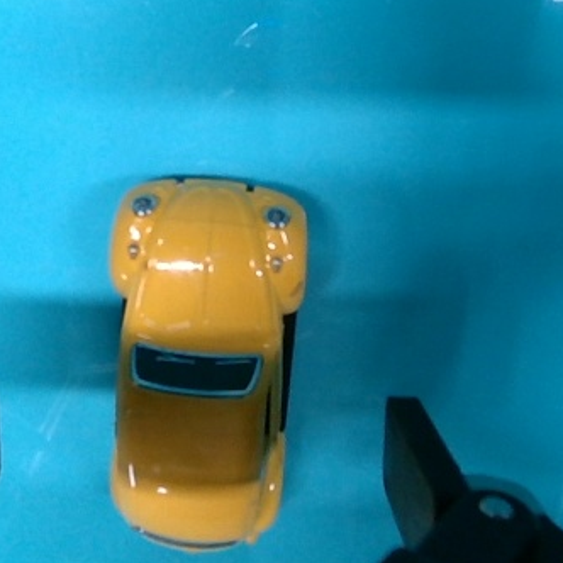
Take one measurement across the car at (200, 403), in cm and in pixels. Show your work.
True size ≈ 9.4 cm
Edge pixels: (193, 550), (213, 179)
Size in pixels = √((213 - 193)² + (550 - 179)²) = 372 px
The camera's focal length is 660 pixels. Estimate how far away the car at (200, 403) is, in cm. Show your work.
Depth = focal length × true size / size in pixels = 660 × 9.4 / 372 = 16.7 cm
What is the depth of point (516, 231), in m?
0.17
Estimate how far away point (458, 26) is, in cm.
15.9
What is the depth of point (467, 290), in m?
0.18
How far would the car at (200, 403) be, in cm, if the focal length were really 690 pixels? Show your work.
Depth = focal length × true size / size in pixels = 690 × 9.4 / 372 = 17.4 cm
